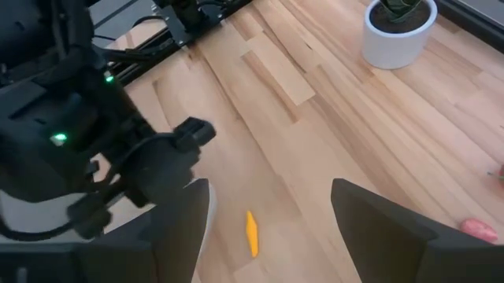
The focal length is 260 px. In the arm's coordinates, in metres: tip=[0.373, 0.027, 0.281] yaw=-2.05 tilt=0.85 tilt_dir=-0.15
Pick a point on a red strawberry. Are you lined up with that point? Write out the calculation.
Red strawberry: pixel (478, 229)
Going straight down, the gripper lands at: (329, 238)
Gap right in the image ≈ 0.175 m
Gap up in the image ≈ 0.006 m
Image right, in the arm's axes = (cos(yaw), sin(yaw)) = (cos(-2.05), sin(-2.05)) = (-0.461, -0.887)
Image up, in the arm's axes = (-sin(yaw), cos(yaw)) = (0.887, -0.461)
Move = gap right × image right + gap up × image up = 0.175 × (-0.461, -0.887) + 0.006 × (0.887, -0.461) = (-0.075, -0.158) m
Goal = tip + move = (0.373, 0.027) + (-0.075, -0.158) = (0.298, -0.131) m
Distance to move = √((-0.075)² + (-0.158)²) = 0.175 m
Lined up (within 0.02 m)? 0.175 ≥ 0.02, so no
